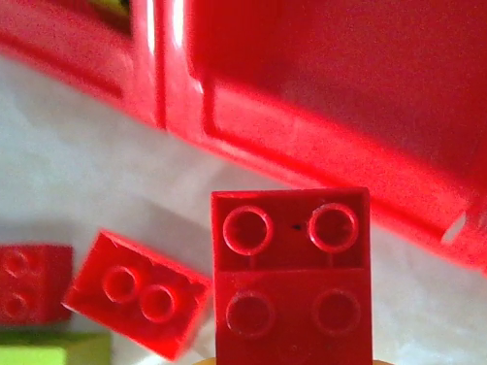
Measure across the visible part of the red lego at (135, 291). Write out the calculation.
Physical size ≈ 4.9 cm
Edge pixels: (83, 265), (198, 324)
Size in pixels = √((198 − 83)² + (324 − 265)²) = 129 px
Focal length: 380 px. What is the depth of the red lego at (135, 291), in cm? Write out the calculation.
Depth = focal length × physical size / size in pixels = 380 × 4.9 / 129 = 14.4 cm
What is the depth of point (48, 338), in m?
0.145
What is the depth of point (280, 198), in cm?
7.4
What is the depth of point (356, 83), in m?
0.161
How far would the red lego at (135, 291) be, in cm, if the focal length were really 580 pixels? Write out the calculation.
Depth = focal length × physical size / size in pixels = 580 × 4.9 / 129 = 22.0 cm
